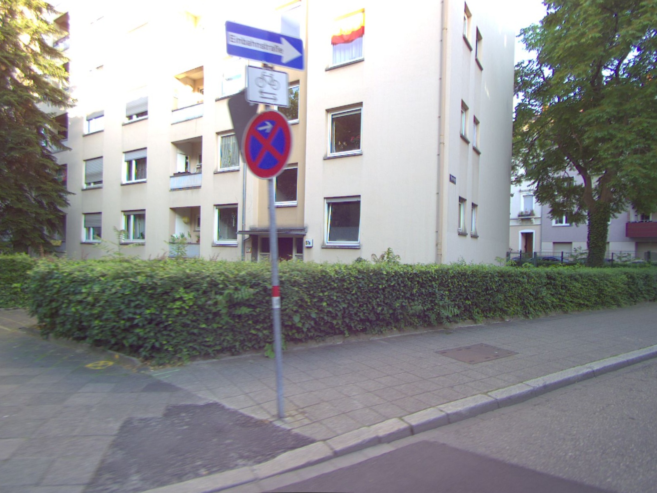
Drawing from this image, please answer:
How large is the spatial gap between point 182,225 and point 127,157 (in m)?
4.58

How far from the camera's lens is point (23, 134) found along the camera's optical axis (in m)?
16.4

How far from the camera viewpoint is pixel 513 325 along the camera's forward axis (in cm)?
806

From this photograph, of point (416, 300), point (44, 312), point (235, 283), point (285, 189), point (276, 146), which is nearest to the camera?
point (276, 146)

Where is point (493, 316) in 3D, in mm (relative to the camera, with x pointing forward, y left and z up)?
(9046, -3602, -1467)

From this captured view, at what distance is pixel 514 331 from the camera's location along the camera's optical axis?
7.49m

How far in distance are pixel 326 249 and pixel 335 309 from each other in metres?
6.72

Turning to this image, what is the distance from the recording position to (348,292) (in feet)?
21.4

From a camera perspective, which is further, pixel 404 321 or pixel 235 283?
pixel 404 321

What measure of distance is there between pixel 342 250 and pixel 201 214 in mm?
6639

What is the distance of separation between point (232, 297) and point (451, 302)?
4671 mm

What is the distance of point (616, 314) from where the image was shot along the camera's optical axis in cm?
1021

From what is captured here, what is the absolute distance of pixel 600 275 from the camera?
11886mm

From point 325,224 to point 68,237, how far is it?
16.8 metres

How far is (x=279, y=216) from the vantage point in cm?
1439

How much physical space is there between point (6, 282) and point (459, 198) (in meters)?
12.2

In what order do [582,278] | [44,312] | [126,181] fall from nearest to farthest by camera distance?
[44,312], [582,278], [126,181]

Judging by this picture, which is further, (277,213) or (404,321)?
(277,213)

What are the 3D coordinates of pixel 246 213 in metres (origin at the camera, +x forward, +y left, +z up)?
(14.85, 3.04, 1.19)

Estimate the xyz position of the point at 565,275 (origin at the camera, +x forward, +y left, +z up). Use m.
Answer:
(10.85, -6.14, -0.73)

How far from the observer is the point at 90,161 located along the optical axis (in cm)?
2095

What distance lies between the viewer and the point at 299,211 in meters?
14.0

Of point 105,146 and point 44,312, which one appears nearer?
point 44,312
